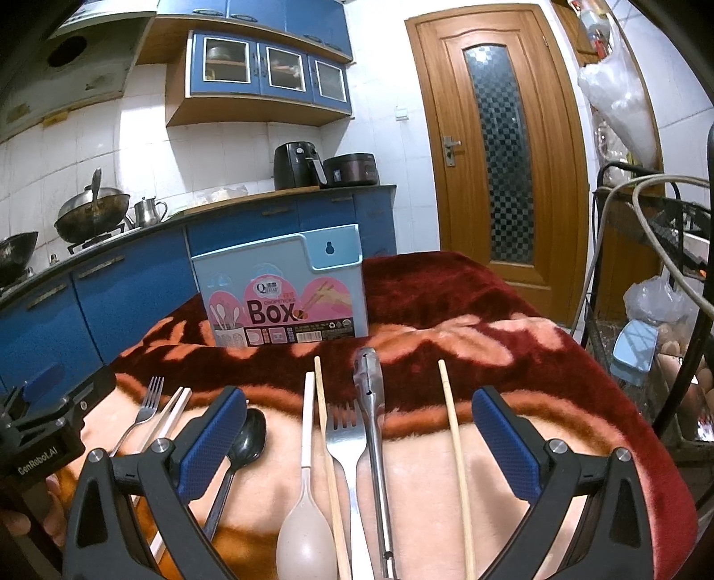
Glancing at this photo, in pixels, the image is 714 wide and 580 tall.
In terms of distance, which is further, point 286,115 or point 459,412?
point 286,115

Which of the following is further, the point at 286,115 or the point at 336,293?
the point at 286,115

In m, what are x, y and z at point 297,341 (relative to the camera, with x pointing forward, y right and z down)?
(0.283, -0.064, 0.033)

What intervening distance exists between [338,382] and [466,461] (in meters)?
0.116

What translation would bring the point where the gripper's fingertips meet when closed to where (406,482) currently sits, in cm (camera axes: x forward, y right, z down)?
(-0.9, 2.4, 5.3)

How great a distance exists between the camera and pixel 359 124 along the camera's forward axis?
1461mm

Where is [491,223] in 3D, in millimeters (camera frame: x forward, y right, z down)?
(1305, 723, -465)

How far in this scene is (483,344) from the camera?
0.733 ft

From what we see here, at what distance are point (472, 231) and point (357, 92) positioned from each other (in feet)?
3.787

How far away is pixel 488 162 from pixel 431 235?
0.561 meters

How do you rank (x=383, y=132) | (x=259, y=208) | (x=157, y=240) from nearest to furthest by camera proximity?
(x=157, y=240), (x=259, y=208), (x=383, y=132)

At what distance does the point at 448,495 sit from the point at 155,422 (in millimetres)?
226

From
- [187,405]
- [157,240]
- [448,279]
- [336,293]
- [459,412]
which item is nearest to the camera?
[459,412]

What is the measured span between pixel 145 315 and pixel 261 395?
0.660 meters

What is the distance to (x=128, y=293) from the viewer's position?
549 millimetres

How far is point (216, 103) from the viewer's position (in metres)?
0.831

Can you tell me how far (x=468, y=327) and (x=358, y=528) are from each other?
0.680 feet

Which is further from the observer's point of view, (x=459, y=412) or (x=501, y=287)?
(x=501, y=287)

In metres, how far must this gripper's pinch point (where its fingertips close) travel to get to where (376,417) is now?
0.045

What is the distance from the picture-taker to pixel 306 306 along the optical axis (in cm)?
27.0

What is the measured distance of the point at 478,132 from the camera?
112.0cm

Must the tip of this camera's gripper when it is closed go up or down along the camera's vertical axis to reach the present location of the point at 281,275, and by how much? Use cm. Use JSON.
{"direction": "up", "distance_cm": 6.9}

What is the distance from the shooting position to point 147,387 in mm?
219

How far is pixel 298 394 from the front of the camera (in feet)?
0.651

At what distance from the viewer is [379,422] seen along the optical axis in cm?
16.0

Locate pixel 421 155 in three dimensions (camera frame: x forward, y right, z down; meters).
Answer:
(1.357, 0.360, -0.880)

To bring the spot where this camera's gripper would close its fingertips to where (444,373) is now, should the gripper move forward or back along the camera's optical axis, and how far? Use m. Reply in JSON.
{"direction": "forward", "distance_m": 0.059}
